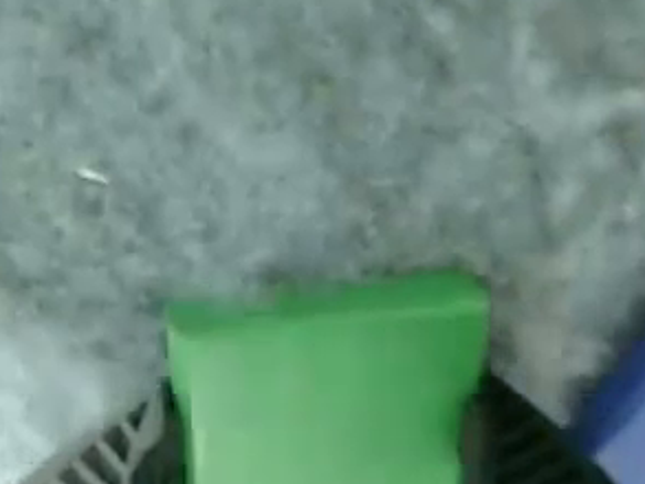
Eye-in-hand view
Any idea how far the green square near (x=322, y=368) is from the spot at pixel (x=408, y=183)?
1.0 in
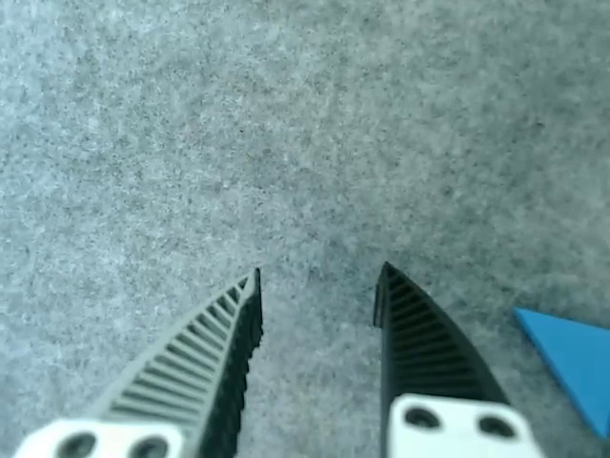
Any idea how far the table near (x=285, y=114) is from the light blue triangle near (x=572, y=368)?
4.4 in
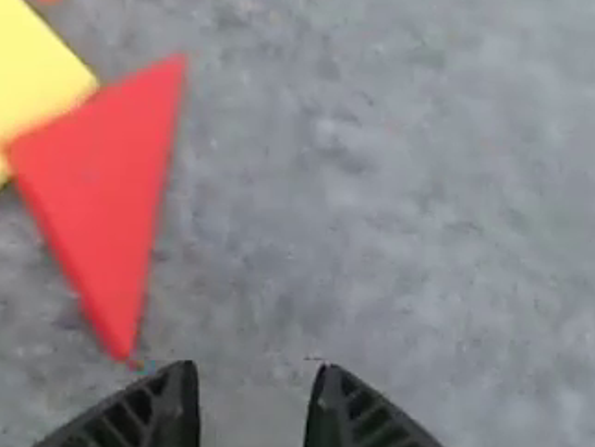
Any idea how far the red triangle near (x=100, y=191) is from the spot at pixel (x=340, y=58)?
4.6 in
